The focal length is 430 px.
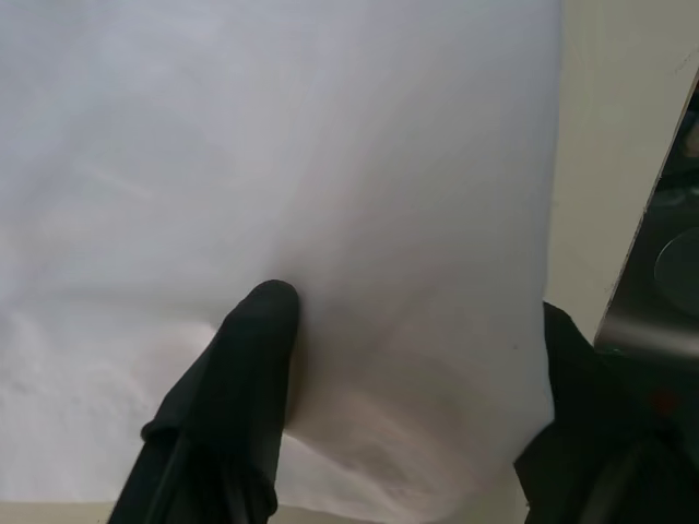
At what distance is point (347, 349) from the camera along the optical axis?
0.279 ft

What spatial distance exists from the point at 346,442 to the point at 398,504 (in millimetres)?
16

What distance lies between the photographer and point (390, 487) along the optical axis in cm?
8.2

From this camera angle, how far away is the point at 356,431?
82mm

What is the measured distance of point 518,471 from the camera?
0.063 metres

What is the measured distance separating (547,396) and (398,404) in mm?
27

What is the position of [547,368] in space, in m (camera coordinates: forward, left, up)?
(0.065, -0.030, -0.016)

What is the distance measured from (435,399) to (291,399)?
2.9cm

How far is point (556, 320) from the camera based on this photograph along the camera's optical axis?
0.067m

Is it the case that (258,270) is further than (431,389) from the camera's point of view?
Yes

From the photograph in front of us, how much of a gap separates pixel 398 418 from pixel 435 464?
0.010 meters

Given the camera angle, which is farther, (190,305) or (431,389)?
(190,305)

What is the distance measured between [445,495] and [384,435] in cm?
1.5

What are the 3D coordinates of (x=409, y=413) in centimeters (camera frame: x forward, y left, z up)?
(7.9, -1.1, -2.8)

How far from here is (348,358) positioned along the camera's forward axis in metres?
0.084

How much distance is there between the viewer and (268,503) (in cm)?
7.2

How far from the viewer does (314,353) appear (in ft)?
0.286

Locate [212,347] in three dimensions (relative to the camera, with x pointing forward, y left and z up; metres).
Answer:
(0.071, 0.023, -0.014)

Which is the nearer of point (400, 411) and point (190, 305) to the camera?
point (400, 411)

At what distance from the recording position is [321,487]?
87 millimetres
